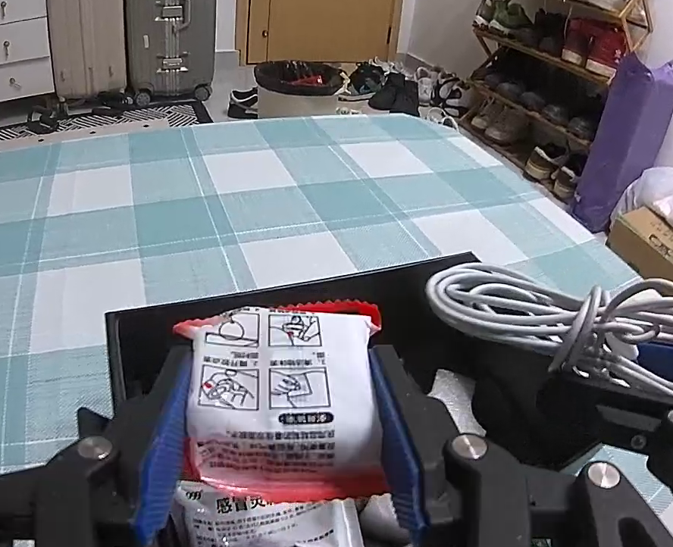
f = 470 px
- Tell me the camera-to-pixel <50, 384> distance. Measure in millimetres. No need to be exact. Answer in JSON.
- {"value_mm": 214}
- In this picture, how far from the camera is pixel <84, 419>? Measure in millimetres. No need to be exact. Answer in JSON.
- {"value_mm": 143}
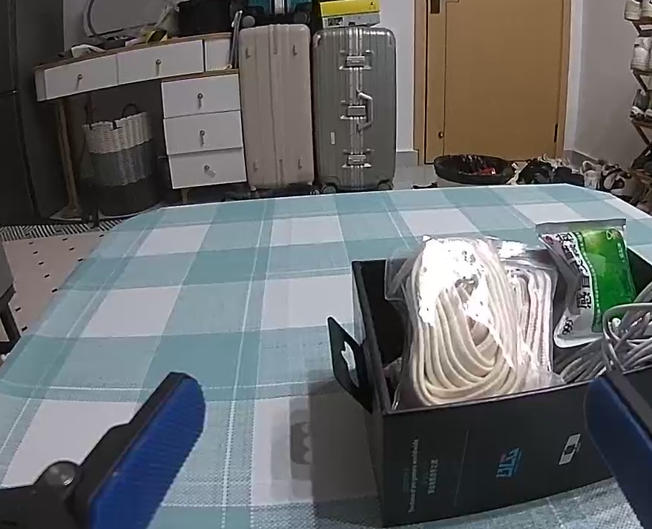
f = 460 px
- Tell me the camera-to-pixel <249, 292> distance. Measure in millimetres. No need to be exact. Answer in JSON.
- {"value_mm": 380}
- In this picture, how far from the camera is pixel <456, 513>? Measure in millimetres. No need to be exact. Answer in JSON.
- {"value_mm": 175}
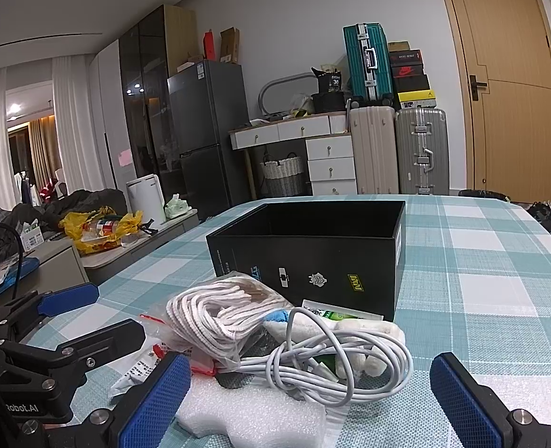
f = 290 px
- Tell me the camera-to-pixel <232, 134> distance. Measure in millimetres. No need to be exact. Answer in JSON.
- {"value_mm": 2373}
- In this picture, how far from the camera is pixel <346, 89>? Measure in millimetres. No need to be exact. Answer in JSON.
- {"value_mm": 1974}
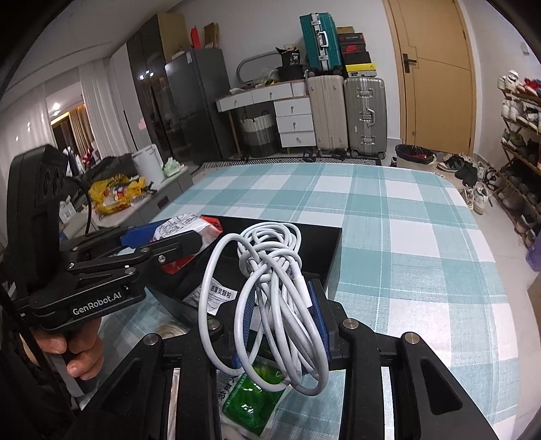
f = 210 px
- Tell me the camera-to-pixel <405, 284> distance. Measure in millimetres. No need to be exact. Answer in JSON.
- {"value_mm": 208}
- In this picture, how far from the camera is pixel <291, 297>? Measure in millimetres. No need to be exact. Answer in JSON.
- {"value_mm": 90}
